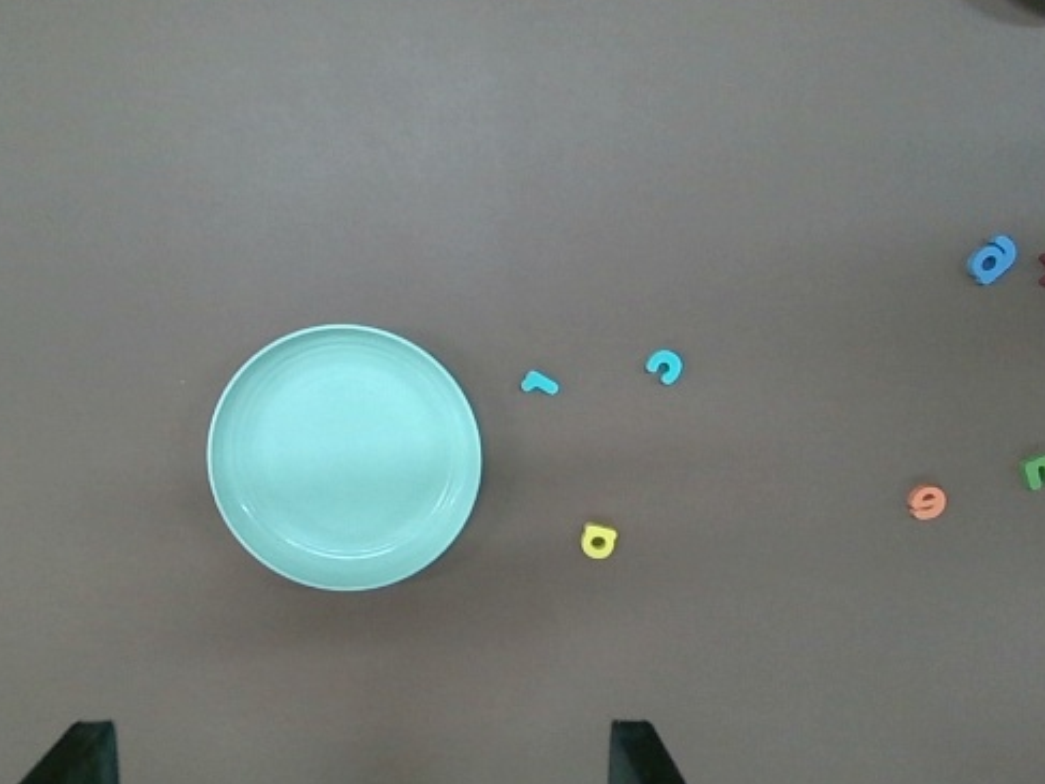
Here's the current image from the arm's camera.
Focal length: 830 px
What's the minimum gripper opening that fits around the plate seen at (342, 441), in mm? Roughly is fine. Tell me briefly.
197 mm or so.
